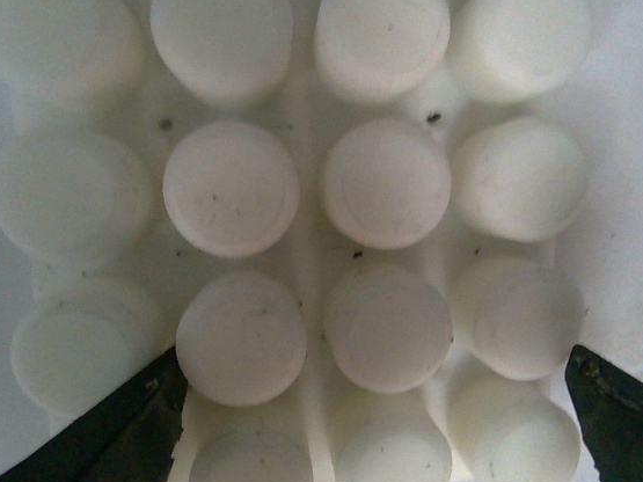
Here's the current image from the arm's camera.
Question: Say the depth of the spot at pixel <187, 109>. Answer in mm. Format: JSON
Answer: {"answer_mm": 98}

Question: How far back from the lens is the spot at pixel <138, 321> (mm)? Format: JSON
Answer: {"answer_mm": 91}

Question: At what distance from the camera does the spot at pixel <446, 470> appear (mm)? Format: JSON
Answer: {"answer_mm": 95}

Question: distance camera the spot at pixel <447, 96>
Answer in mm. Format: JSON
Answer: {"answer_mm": 103}

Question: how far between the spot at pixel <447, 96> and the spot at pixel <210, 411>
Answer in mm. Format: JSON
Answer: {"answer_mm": 89}

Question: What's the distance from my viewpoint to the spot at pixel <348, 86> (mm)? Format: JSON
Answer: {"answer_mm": 92}

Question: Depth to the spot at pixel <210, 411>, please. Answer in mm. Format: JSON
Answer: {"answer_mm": 103}

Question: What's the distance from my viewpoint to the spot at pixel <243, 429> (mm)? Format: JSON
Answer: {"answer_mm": 93}

